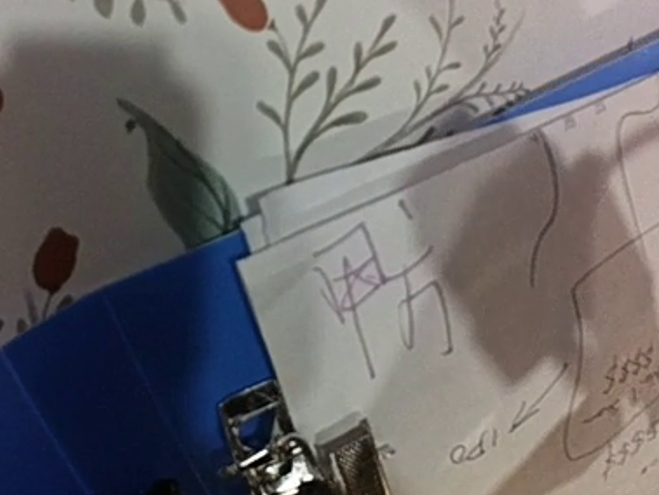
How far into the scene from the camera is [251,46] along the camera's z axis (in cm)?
8.9

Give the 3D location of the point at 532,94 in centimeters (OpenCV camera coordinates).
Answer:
(4.5, -3.2, 12.1)

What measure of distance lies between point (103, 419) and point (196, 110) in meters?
0.051

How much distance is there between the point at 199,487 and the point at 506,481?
82 mm

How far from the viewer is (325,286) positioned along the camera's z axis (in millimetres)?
101

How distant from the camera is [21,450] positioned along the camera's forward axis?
8.3 centimetres

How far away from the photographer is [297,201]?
0.098 metres

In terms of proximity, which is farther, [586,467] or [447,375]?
[586,467]

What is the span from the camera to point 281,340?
0.325ft

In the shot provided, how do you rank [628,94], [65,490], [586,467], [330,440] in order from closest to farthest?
1. [65,490]
2. [330,440]
3. [628,94]
4. [586,467]

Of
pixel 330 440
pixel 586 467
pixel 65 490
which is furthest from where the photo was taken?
pixel 586 467

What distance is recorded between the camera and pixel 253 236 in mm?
95

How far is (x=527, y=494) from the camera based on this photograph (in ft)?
0.483

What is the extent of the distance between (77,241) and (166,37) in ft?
0.111

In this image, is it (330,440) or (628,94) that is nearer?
(330,440)

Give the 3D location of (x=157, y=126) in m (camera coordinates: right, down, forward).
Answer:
(-0.026, -0.018, 0.085)

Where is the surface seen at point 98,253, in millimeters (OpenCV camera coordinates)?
(-35, 1, 85)

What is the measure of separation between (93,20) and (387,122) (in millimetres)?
53

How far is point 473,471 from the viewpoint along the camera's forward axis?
13.3 centimetres

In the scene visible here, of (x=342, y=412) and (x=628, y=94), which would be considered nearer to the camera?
(x=342, y=412)

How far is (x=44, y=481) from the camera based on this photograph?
85 mm

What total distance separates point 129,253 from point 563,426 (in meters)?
0.120

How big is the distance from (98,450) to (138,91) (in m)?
0.058
